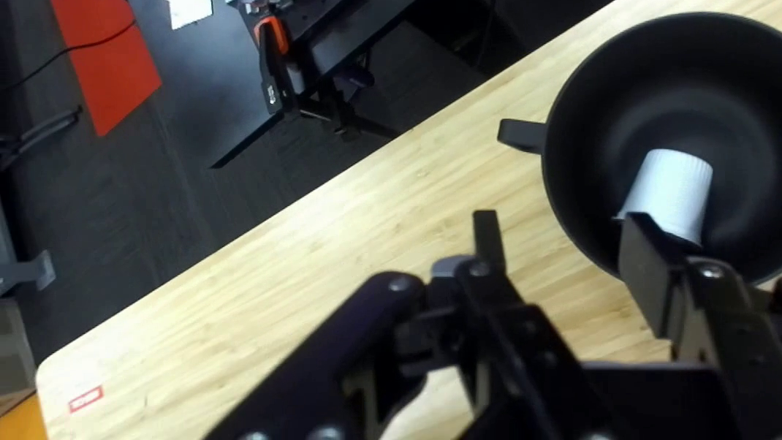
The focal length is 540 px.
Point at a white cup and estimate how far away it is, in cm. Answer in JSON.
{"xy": [672, 191], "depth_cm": 28.5}
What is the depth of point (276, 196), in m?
1.564
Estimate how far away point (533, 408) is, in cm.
7.6
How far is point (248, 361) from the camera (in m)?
0.434
